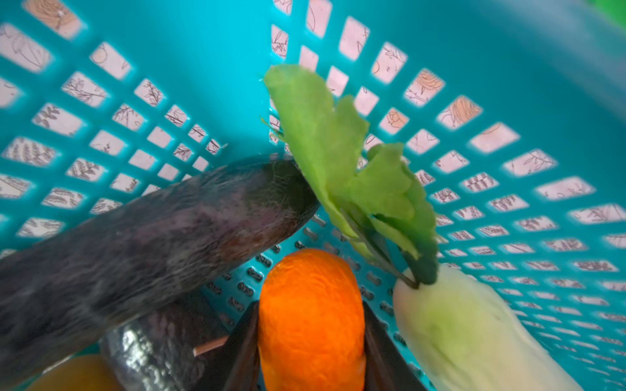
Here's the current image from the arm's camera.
- point (245,259) depth: 9 centimeters
- estimated depth of point (247,124): 11 centimeters
- point (133,130) depth (from camera): 8 centimeters
- far object point (512,28) vs point (330,160): point (330,160)
- point (133,130)–point (247,124) distance: 5 centimeters
- point (242,20) observed depth: 7 centimeters
